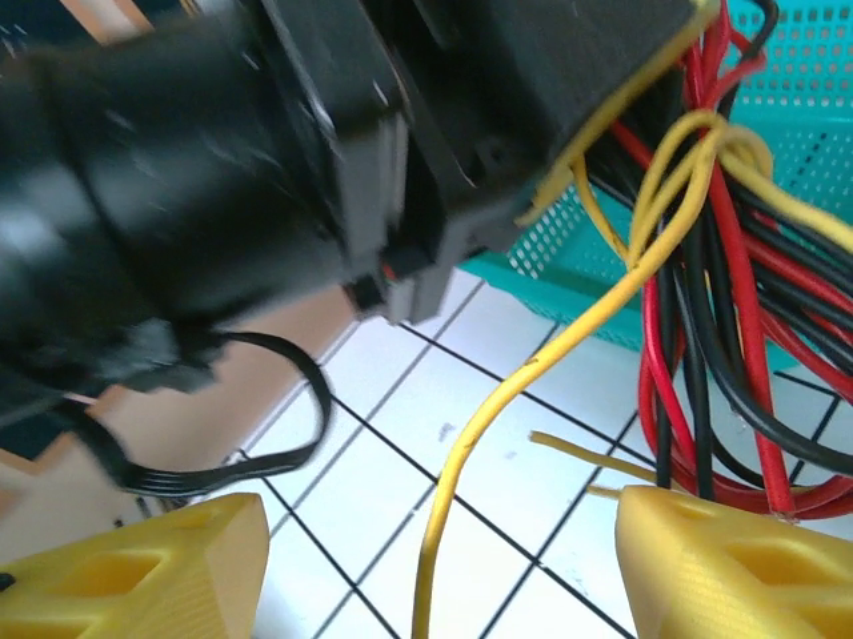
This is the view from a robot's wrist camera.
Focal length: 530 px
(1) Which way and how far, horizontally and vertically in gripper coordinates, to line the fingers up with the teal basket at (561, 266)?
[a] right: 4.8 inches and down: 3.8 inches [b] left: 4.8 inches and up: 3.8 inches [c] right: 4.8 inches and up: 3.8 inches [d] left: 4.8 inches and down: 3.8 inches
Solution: a
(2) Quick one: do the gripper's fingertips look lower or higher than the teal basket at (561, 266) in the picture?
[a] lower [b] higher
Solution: a
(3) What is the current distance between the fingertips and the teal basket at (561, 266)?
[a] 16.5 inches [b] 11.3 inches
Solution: a
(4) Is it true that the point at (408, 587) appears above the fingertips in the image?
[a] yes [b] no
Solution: b
